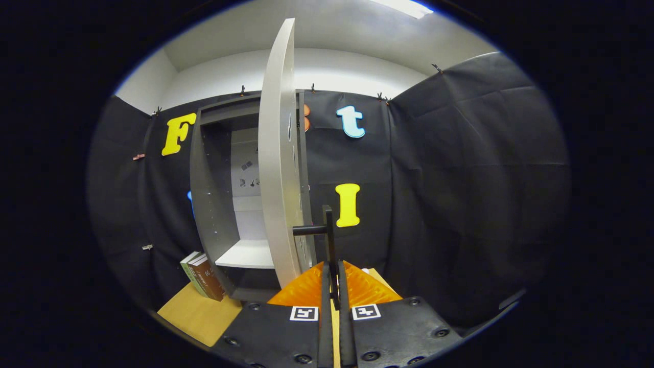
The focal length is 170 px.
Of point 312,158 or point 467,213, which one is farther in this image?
point 312,158

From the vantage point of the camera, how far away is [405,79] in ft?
4.02

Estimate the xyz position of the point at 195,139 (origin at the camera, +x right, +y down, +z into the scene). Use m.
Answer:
(-0.433, -0.189, 0.385)

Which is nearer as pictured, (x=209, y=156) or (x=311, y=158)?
(x=209, y=156)

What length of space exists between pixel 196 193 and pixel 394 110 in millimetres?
1313

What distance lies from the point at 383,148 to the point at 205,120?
108.5 cm

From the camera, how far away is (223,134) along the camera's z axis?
0.57 m

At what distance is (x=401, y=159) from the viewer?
42.30 inches

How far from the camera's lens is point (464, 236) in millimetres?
649

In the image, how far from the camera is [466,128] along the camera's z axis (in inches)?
22.92

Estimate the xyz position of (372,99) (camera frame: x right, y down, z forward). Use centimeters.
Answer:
(32.5, -81.7, 110.2)

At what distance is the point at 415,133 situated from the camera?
0.92m

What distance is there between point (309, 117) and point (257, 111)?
26.30 inches

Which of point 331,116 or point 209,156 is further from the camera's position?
point 331,116

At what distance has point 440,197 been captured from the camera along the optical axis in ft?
2.67

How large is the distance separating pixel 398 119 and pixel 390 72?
2.649ft

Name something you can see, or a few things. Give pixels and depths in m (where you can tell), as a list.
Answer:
- wooden tabletop (196, 314)
- grey cabinet (214, 204): 0.507 m
- dark bar handle (328, 224)
- pale shelf (248, 254): 0.518 m

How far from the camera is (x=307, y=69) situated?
106.3 centimetres
